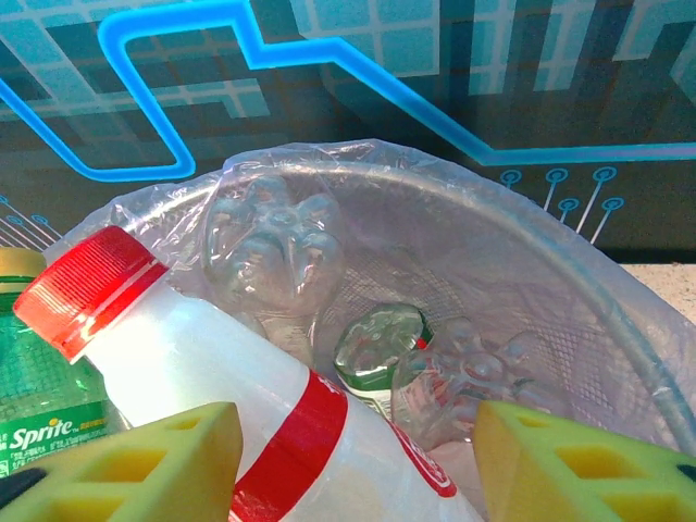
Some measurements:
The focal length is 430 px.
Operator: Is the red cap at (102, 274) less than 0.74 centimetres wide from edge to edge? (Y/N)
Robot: N
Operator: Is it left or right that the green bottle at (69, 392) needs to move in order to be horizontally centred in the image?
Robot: right
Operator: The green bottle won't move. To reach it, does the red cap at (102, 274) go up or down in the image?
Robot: down
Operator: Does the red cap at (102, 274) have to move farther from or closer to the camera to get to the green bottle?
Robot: farther
